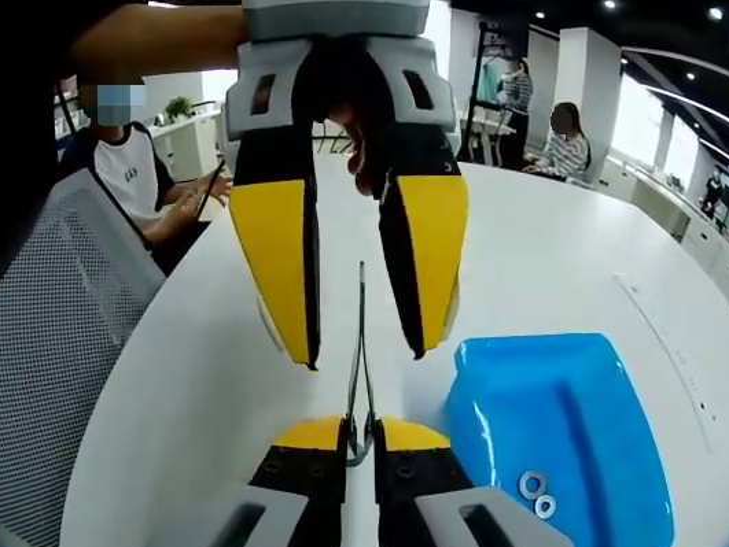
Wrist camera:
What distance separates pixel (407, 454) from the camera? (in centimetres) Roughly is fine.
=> 8
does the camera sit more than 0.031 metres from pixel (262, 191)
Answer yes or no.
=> Yes
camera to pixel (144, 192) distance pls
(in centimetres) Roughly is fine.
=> 62
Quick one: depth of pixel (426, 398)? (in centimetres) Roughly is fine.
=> 17
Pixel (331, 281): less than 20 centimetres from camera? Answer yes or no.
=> No
